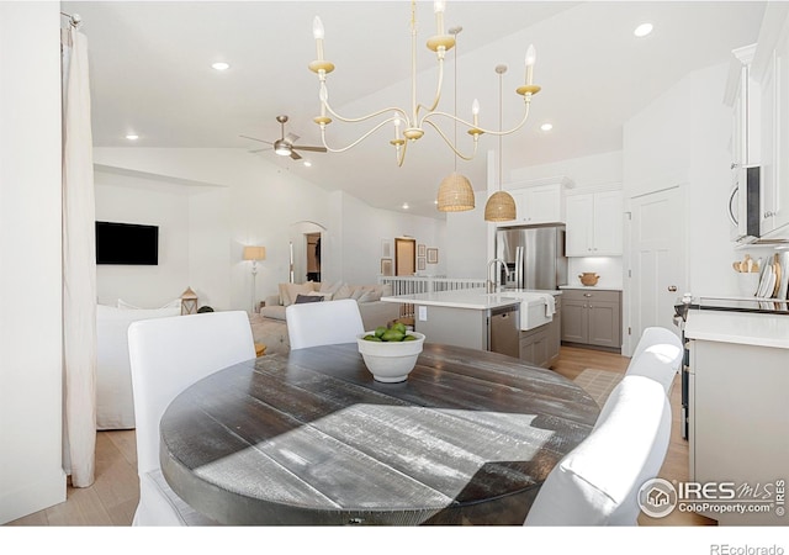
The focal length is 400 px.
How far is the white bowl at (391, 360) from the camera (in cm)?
131.2
